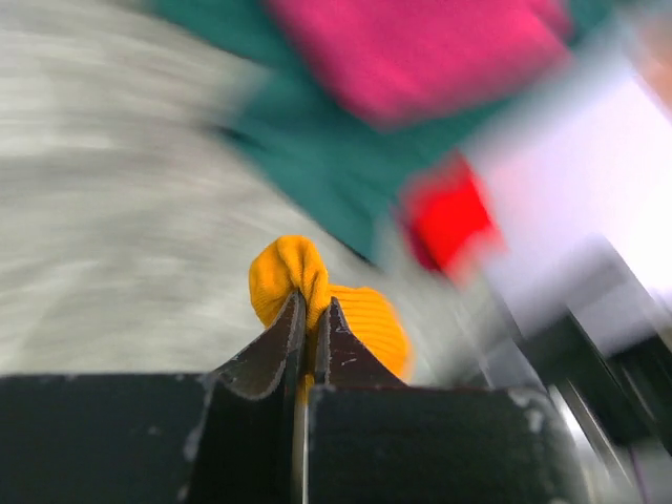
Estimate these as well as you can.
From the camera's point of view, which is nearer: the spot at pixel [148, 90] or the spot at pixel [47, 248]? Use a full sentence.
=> Weighing the spot at pixel [148, 90] against the spot at pixel [47, 248] for camera distance, the nearer is the spot at pixel [47, 248].
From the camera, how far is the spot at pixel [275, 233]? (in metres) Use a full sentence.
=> The depth of the spot at pixel [275, 233] is 0.484 meters.
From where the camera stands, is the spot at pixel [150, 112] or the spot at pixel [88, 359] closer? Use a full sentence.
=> Depth-wise, of the spot at pixel [150, 112] and the spot at pixel [88, 359], the nearer is the spot at pixel [88, 359].
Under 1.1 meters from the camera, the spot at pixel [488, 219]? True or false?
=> True.
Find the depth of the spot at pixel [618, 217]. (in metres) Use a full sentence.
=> The range from the camera to the spot at pixel [618, 217] is 0.653 meters.
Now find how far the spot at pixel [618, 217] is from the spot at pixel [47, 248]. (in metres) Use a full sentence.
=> Between the spot at pixel [47, 248] and the spot at pixel [618, 217], the distance is 0.762 meters.
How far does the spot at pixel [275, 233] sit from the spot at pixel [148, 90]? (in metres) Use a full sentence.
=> In the real scene, the spot at pixel [148, 90] and the spot at pixel [275, 233] are separated by 0.201 meters, point to point.
